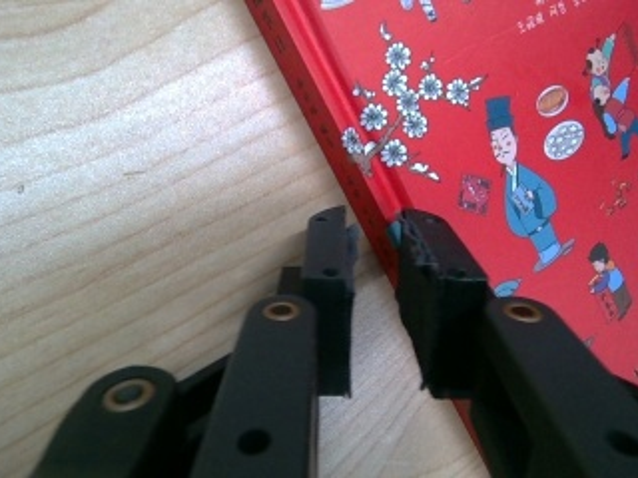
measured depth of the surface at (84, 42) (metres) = 0.089
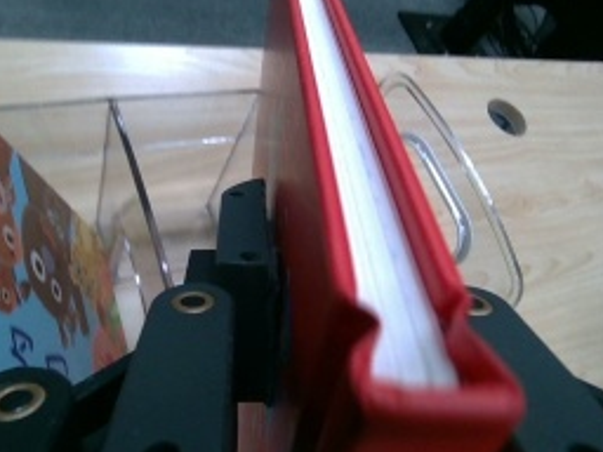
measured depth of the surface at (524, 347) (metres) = 0.073
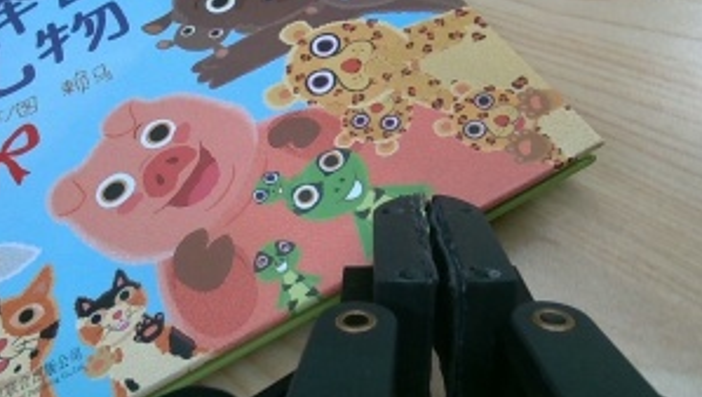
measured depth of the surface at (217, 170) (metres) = 0.119
